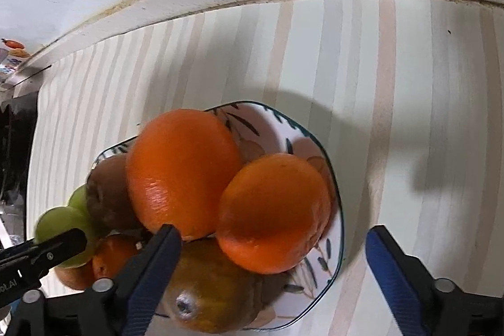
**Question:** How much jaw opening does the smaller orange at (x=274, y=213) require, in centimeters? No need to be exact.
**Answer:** 6 cm or so.

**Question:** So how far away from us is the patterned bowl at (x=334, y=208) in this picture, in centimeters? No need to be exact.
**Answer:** I'd estimate 15 cm.

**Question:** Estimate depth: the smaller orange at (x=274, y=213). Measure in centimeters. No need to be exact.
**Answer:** 12 cm from the camera.

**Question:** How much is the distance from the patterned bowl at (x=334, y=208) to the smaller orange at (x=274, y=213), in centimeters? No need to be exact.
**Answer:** They're about 5 cm apart.

